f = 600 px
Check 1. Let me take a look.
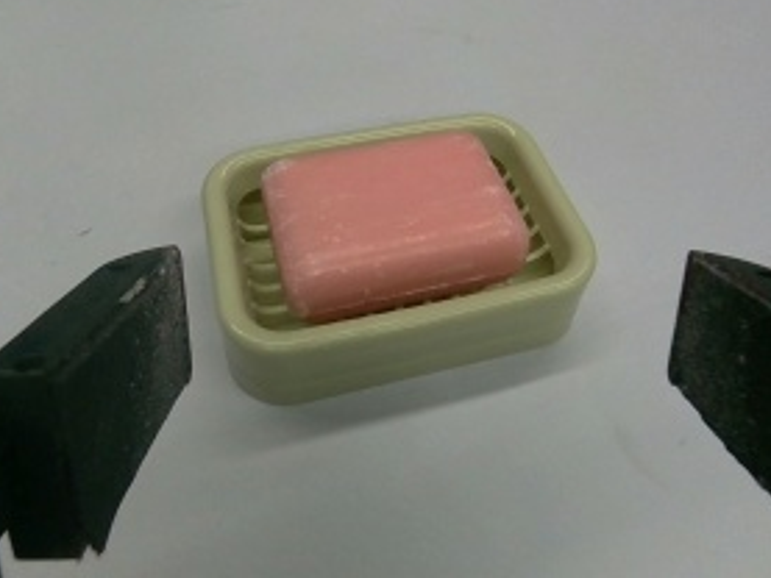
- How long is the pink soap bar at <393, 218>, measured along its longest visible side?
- 3.0 inches
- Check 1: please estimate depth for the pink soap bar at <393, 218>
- 7.2 inches
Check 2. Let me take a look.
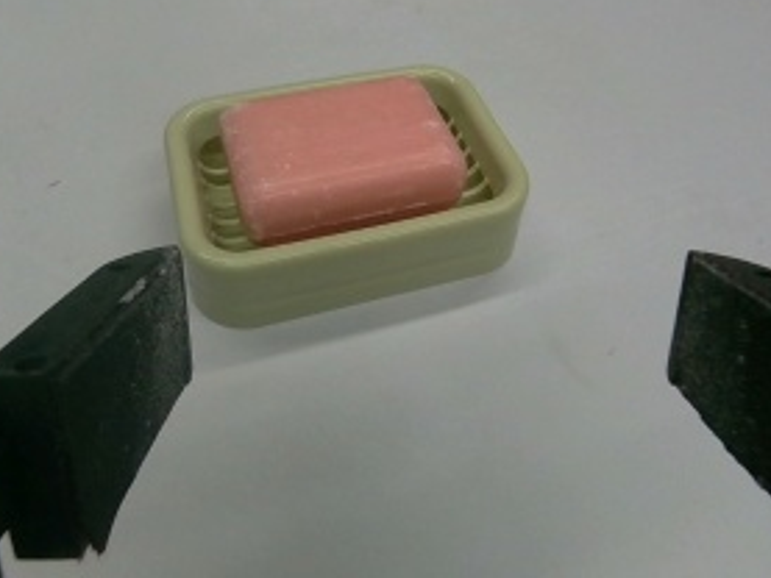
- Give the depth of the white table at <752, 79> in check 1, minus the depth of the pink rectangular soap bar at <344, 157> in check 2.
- 4.3 inches
